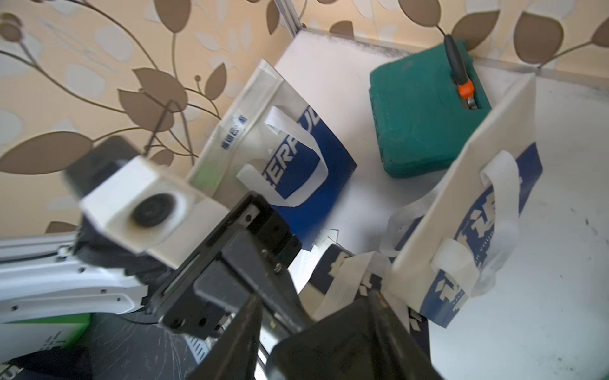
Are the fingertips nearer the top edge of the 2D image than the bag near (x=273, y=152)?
No
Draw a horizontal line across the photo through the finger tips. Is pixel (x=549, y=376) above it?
No
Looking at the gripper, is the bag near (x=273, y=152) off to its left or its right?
Left
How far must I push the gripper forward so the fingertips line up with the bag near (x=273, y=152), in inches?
8.3 in
